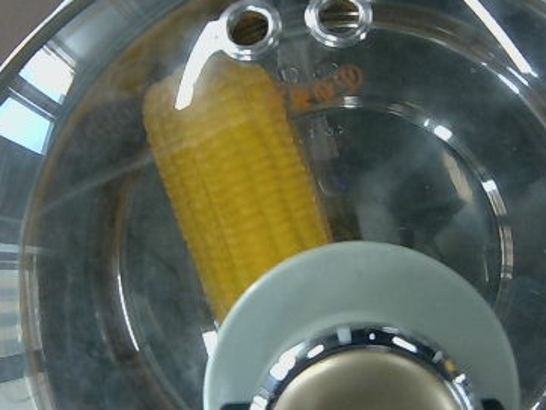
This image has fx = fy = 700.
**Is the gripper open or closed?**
No gripper fingers can be made out in this view, so I can't tell whether it is open or closed.

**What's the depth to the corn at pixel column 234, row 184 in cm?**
22.5 centimetres

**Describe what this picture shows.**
An ear of yellow corn is seen through a clear glass lid with a round handle, sitting over a shiny metal pot.

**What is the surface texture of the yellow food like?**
It is bumpy, with kernels lined up in long rows.

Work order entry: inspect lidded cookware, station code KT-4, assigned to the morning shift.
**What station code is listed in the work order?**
KT-4

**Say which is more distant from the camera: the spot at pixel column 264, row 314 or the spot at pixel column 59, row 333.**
the spot at pixel column 59, row 333

